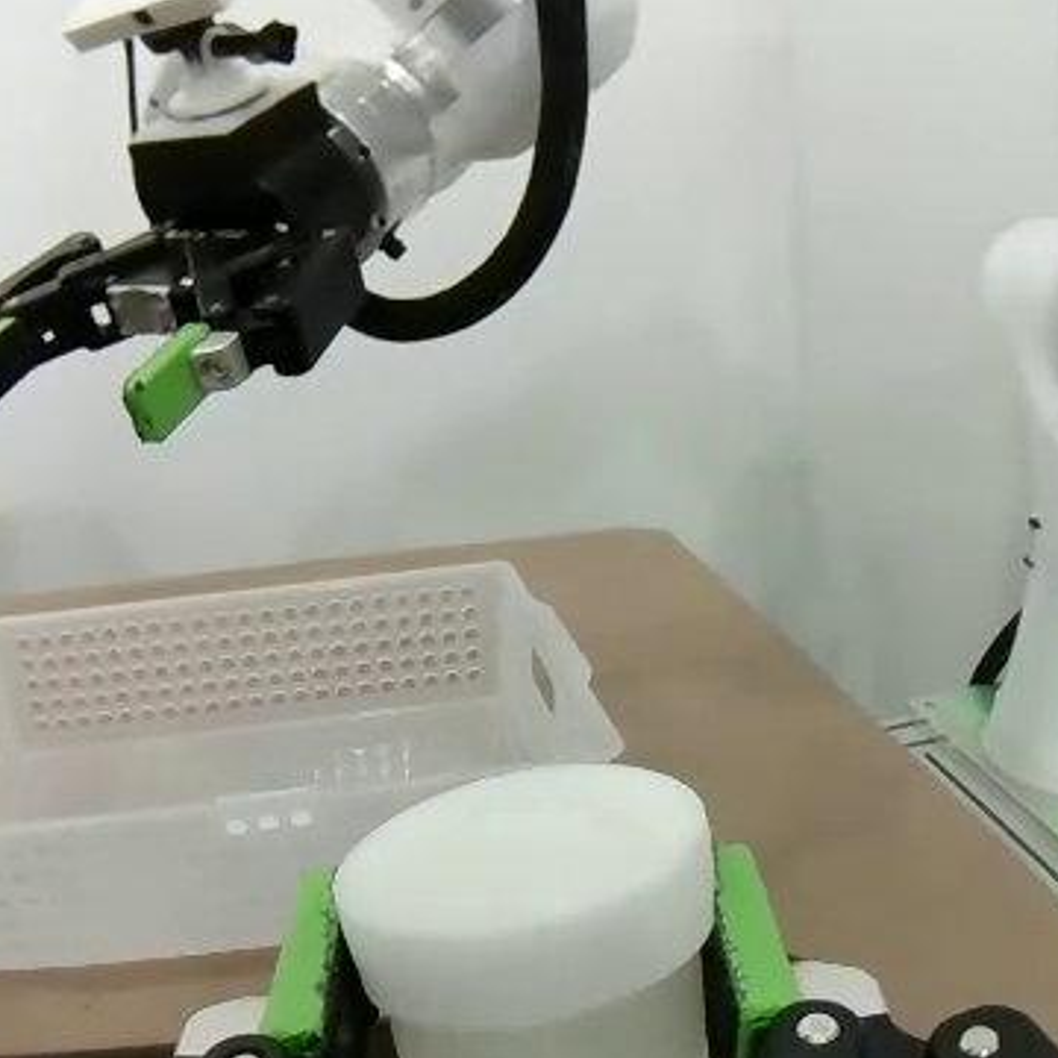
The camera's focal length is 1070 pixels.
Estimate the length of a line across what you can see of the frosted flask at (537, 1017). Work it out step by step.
Real size: about 4.0 cm
Opposite edges: (394, 1031), (701, 1001)
Size in the image = sqrt((701 - 394)^2 + (1031 - 1001)^2) = 308 px
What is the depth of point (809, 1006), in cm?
10.8
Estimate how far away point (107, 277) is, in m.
0.365
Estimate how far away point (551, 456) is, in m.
1.650
